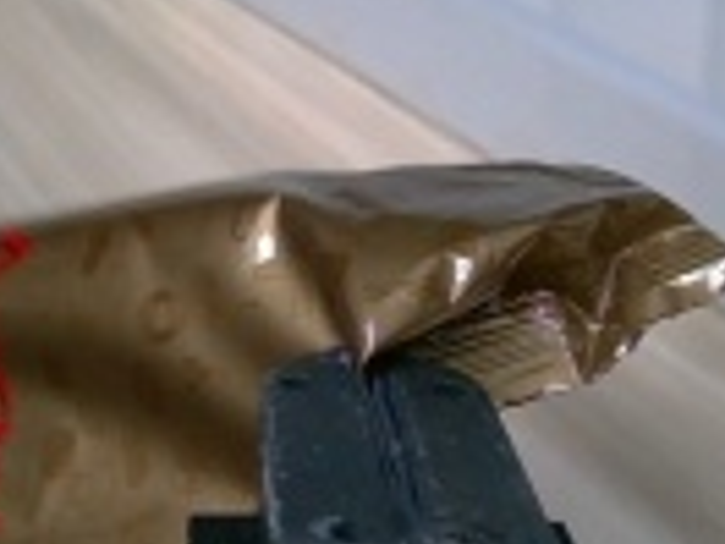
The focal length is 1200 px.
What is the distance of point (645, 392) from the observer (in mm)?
179

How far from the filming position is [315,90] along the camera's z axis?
0.778ft

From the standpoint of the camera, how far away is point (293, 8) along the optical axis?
0.758 ft

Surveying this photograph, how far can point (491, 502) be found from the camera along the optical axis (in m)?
0.080

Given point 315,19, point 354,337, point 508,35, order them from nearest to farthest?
point 354,337 < point 508,35 < point 315,19

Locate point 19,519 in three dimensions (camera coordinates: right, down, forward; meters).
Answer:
(-0.041, 0.029, 0.136)

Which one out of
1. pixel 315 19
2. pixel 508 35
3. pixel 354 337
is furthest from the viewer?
pixel 315 19

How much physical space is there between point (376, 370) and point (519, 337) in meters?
0.015

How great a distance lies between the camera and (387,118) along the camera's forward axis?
8.95 inches

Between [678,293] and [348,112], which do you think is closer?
[678,293]

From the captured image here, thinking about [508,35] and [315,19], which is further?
[315,19]

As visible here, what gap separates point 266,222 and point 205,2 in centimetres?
15.8

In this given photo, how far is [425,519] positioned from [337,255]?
0.036m

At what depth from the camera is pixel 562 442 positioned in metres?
0.177

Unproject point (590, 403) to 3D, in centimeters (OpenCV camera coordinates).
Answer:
(3.3, 2.0, 17.9)

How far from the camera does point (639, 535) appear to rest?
0.165 metres

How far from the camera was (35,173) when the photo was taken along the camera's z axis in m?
0.243

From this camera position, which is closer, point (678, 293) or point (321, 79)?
point (678, 293)

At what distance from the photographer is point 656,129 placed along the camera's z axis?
5.90 inches

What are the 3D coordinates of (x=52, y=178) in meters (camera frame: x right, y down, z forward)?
(-0.064, -0.019, 0.241)

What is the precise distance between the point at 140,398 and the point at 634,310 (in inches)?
2.09
